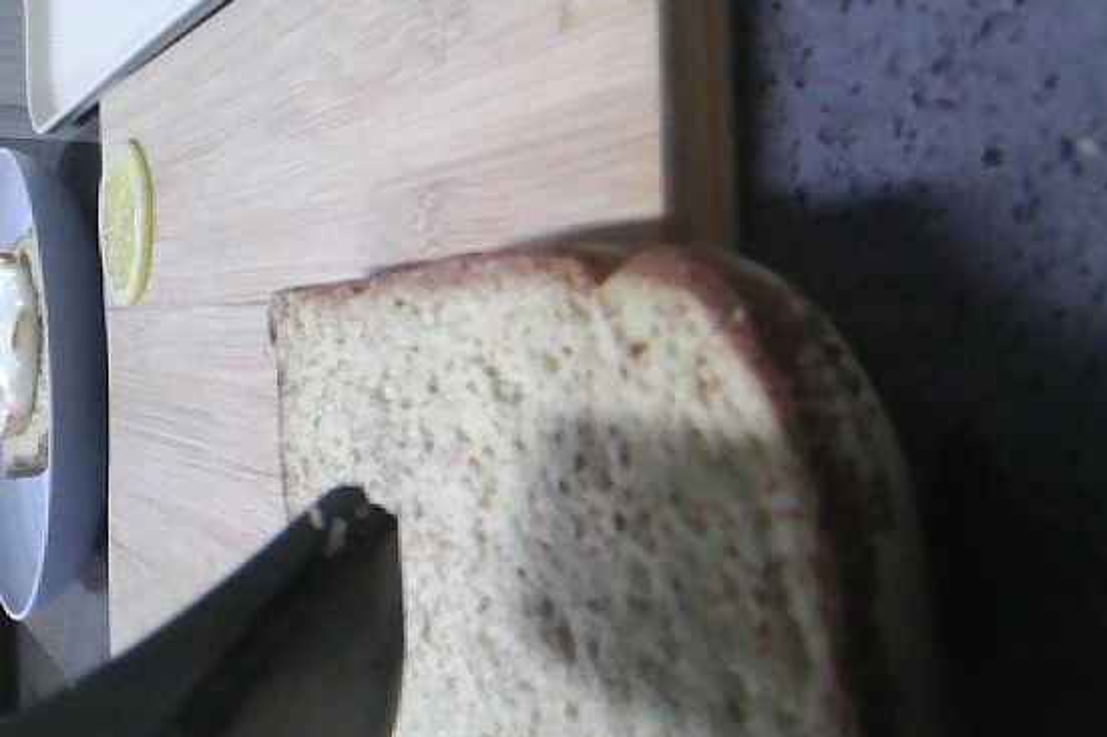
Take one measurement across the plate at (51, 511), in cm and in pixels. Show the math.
Real size ~ 19.3 cm
Edge pixels: (53, 171), (53, 597)
Size in pixels = 597 - 171 = 426 px
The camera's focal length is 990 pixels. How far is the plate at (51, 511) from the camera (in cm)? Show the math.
Distance from the camera = focal length * real size / size in pixels = 990 * 19.3 / 426 = 44.9 cm
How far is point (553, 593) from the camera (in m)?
0.14
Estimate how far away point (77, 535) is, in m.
0.44
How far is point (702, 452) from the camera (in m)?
0.12
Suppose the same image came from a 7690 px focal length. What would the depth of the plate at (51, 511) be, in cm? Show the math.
Distance from the camera = focal length * real size / size in pixels = 7690 * 19.3 / 426 = 348.4 cm
